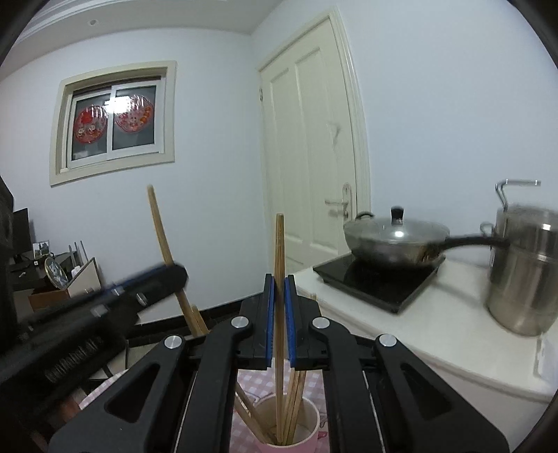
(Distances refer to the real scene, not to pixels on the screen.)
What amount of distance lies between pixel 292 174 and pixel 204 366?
1332 millimetres

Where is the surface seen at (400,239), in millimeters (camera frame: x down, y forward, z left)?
(26, 424, -272)

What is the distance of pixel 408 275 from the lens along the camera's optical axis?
0.454m

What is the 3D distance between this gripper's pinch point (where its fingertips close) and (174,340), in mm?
75

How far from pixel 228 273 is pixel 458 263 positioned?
4.981ft

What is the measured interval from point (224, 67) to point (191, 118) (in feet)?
1.828

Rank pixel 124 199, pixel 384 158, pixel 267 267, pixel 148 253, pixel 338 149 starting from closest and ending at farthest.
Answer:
pixel 384 158, pixel 338 149, pixel 124 199, pixel 148 253, pixel 267 267

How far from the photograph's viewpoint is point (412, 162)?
65.9cm

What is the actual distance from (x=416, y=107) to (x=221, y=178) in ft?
4.341

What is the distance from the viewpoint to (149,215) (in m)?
1.302

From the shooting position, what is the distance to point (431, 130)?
0.555 metres

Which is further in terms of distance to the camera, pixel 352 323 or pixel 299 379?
pixel 352 323

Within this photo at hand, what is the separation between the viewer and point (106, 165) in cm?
110.2

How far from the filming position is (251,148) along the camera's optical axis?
1604 mm

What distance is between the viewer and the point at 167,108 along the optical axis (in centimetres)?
123.3

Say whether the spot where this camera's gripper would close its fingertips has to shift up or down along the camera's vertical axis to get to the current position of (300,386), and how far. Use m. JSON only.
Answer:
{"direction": "down", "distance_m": 0.144}

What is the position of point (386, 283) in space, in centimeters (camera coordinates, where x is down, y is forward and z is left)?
(12.9, 44.4, -25.2)

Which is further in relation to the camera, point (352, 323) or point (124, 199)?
point (124, 199)

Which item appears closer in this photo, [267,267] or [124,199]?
[124,199]

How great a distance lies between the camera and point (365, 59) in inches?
26.86

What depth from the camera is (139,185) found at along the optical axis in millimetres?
1237

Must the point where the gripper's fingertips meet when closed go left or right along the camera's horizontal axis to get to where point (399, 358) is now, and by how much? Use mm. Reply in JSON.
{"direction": "right", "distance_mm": 41}

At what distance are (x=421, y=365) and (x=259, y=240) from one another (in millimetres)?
1712

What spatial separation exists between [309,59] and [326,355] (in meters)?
1.371

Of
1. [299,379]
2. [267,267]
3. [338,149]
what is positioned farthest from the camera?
[267,267]

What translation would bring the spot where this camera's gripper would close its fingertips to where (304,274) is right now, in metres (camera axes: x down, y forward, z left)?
(0.104, 0.511, -0.081)

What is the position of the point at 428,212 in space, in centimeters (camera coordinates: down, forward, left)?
(-5.3, 63.9, -53.9)
